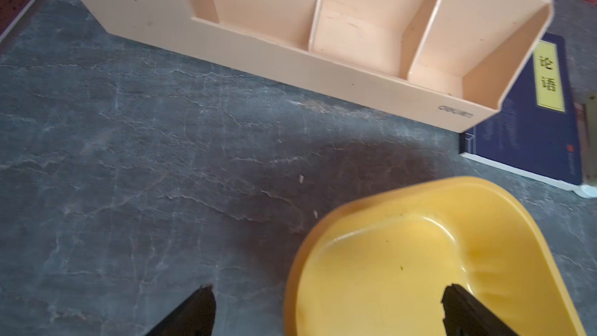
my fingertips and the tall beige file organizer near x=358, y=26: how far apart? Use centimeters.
About 20.2 centimeters.
